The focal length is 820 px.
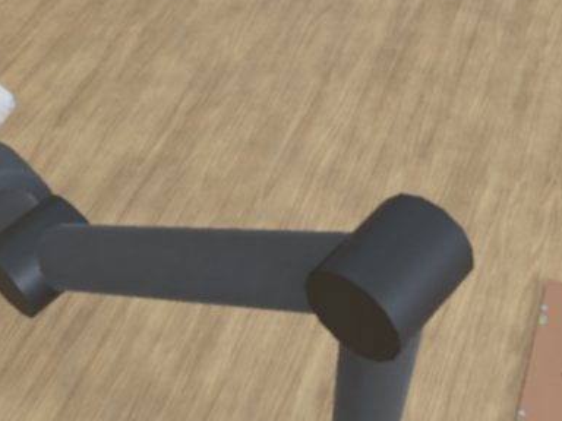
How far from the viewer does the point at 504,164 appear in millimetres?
1178

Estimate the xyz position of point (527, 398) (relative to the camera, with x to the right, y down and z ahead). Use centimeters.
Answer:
(27.8, 21.3, 91.8)

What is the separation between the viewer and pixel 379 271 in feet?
1.181

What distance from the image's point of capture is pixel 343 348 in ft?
1.399

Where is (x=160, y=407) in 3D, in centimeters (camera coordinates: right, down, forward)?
(-14.1, 22.9, 93.4)

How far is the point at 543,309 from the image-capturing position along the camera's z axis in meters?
0.998

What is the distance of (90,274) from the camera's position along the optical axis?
470 millimetres

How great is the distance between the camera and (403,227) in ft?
1.234

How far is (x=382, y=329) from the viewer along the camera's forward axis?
0.364 meters

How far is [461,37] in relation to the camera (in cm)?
136.8

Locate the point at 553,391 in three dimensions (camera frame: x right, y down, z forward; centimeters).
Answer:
(30.9, 20.5, 92.4)

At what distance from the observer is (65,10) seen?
1443 millimetres
